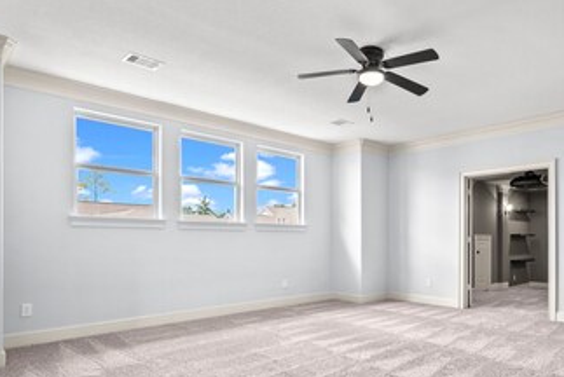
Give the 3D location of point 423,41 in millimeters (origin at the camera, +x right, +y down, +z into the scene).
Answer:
(1205, -1214, 3662)

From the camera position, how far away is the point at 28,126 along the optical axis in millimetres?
5215

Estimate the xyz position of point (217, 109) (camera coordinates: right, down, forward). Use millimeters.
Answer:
(-742, -973, 6082)

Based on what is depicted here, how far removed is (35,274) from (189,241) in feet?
5.57

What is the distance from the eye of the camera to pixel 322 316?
19.4 ft

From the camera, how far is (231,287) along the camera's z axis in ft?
21.0

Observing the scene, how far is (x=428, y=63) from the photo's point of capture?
4088 millimetres

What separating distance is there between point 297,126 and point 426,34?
3.31 m

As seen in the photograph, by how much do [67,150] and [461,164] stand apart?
17.0 feet

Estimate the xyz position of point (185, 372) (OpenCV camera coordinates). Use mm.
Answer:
(-748, 1516, 3641)

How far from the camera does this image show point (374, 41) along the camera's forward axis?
374cm

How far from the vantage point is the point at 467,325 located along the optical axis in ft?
16.4

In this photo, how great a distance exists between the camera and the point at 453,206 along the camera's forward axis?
661 cm

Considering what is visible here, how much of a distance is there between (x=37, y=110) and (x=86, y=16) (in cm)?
183

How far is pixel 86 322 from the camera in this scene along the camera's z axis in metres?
5.23

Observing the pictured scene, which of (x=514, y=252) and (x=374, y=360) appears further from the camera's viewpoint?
(x=514, y=252)

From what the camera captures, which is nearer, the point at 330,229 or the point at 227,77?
the point at 227,77

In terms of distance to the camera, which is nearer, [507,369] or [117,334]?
[507,369]

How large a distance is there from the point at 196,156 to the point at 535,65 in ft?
14.1

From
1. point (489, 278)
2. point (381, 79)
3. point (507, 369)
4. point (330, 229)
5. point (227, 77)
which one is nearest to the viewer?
point (507, 369)

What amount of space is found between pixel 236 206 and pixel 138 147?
59.1 inches

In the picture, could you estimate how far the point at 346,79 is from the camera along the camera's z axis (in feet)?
15.3

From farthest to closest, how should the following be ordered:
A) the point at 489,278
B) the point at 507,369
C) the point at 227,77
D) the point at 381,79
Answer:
the point at 489,278 → the point at 227,77 → the point at 381,79 → the point at 507,369
